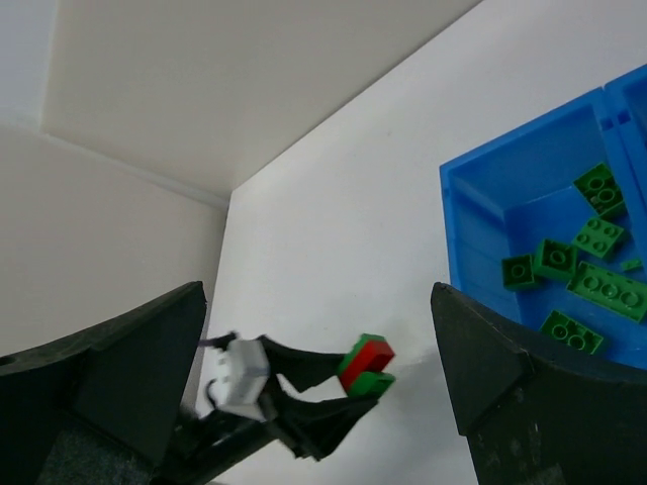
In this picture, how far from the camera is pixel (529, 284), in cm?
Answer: 38.9 cm
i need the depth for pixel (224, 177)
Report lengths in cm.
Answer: 105.7 cm
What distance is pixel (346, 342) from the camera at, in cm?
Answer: 58.6 cm
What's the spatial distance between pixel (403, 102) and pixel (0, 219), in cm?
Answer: 83.5 cm
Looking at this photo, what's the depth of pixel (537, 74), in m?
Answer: 0.483 m
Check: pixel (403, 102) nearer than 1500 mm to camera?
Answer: Yes
